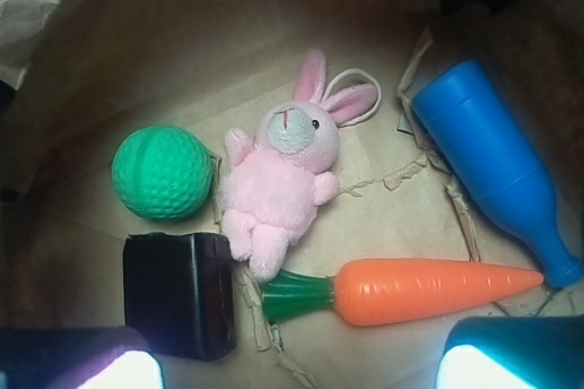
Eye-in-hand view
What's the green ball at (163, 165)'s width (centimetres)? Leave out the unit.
4.0

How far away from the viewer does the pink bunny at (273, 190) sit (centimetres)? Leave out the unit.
15.5

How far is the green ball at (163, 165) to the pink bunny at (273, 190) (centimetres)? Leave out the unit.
4.5

